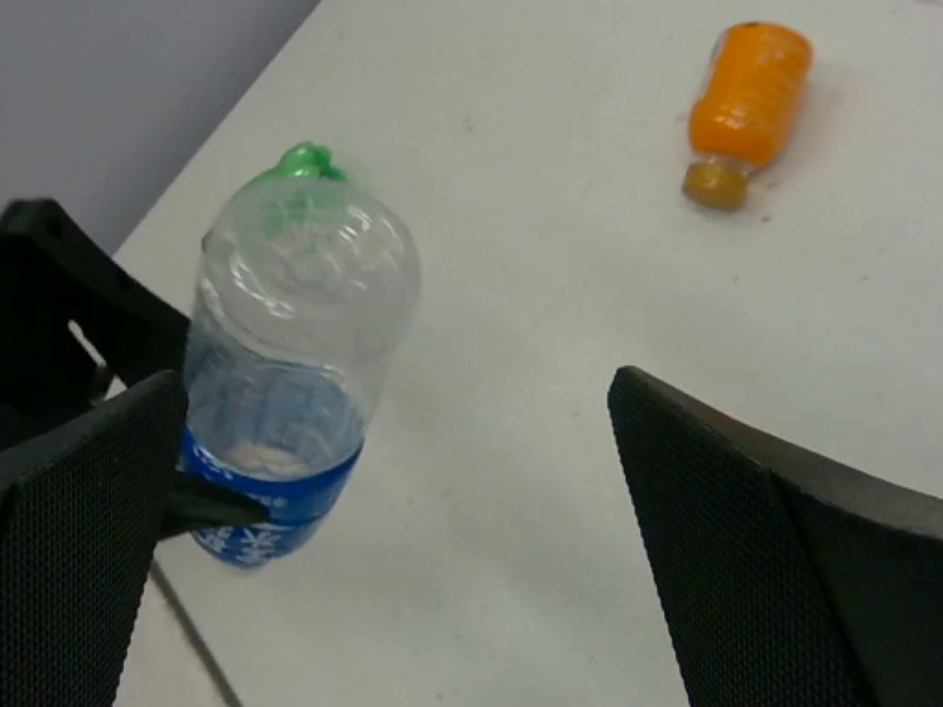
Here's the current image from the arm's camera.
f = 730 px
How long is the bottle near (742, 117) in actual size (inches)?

4.8 in.

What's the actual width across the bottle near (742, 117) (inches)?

2.4 in.

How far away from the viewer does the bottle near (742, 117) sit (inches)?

18.4 in.

